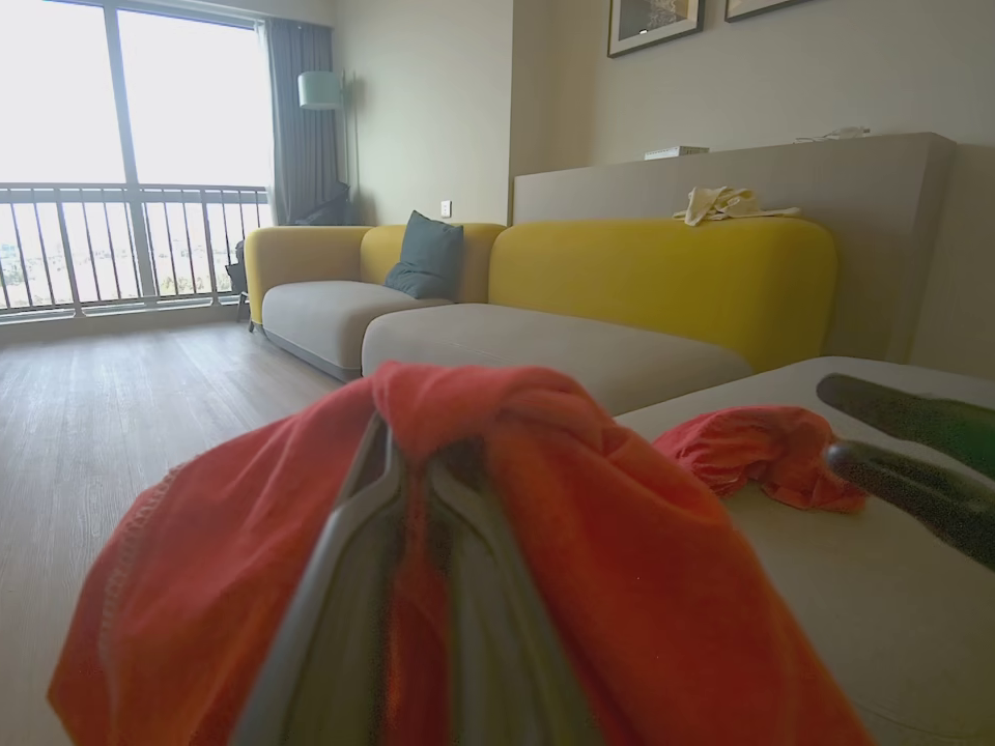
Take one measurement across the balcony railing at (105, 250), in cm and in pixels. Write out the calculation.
True size: about 75.8 cm
Opposite edges: (105, 184), (105, 306)
Size in pixels = 306 - 184 = 122 px
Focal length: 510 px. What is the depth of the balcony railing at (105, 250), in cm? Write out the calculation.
Distance = focal length * true size / size in pixels = 510 * 75.8 / 122 = 316.9 cm
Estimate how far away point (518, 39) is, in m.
2.267
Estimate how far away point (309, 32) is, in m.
3.487
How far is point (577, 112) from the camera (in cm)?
232.7
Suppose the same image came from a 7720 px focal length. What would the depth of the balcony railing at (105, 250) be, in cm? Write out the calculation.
Distance = focal length * true size / size in pixels = 7720 * 75.8 / 122 = 4796.5 cm
